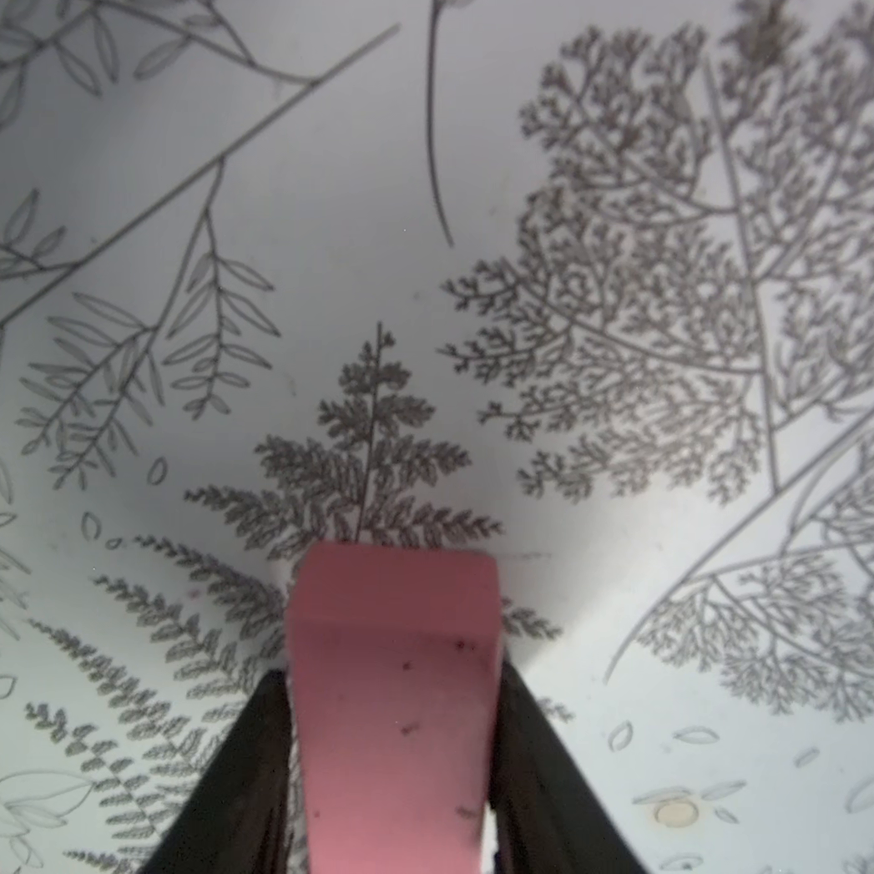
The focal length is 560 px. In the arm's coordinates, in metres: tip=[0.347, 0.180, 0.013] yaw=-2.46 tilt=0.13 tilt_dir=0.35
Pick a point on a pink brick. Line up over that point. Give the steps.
Pink brick: pixel (393, 634)
Where the gripper would land: (387, 698)
Offset right in the picture: about 0.001 m
Offset up in the picture: about 0.022 m
Picture right, in the arm's axes = (cos(yaw), sin(yaw)) = (cos(-2.46), sin(-2.46)) = (-0.777, -0.630)
Picture up, in the arm's axes = (-sin(yaw), cos(yaw)) = (0.630, -0.777)
Move = offset right * picture right + offset up * picture up = 0.001 * (-0.777, -0.630) + 0.022 * (0.630, -0.777) = (0.013, -0.018) m
Goal = tip + move = (0.347, 0.180) + (0.013, -0.018) = (0.360, 0.162) m
Length of the move = sqrt(0.013^2 + (-0.018)^2) = 0.022 m
Already lined up (within 0.02 m)? 0.022 >= 0.02, so no
